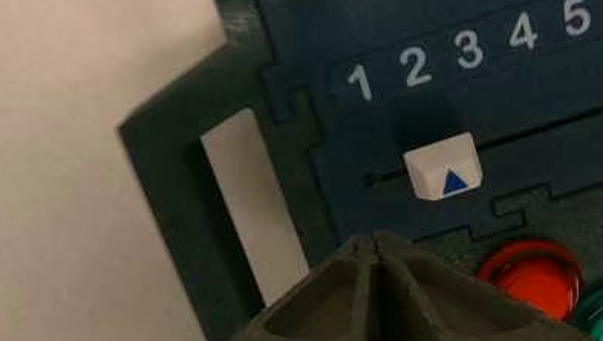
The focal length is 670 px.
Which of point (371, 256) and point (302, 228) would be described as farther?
point (302, 228)

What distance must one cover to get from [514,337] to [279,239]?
0.661ft

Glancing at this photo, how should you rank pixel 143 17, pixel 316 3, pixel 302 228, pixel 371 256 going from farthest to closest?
pixel 143 17
pixel 302 228
pixel 316 3
pixel 371 256

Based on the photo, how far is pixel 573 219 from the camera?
0.621 feet

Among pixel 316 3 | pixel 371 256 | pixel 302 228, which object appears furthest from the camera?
pixel 302 228

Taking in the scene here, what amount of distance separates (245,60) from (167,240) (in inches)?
2.23

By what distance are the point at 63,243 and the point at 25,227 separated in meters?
0.017

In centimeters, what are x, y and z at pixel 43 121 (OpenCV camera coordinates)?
(-10.3, -2.0, 27.0)

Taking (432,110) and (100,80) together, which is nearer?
(432,110)

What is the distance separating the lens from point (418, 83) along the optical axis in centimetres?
17.6

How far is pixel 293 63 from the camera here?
17.4cm

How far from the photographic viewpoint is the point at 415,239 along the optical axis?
191 mm

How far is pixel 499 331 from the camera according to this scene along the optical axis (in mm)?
88

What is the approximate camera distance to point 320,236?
0.191m

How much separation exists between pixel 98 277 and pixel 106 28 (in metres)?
0.108

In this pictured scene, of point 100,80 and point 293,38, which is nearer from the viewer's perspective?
point 293,38

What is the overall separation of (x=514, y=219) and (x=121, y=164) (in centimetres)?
16.1

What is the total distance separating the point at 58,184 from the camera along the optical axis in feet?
0.913

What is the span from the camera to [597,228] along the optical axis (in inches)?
7.49

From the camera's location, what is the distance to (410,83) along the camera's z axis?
0.176 m

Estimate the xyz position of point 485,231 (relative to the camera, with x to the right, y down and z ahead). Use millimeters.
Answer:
(53, 18, 190)

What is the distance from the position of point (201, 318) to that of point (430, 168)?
3.24 inches

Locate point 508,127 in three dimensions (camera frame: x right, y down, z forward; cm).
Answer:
(5.7, -1.2, 18.0)
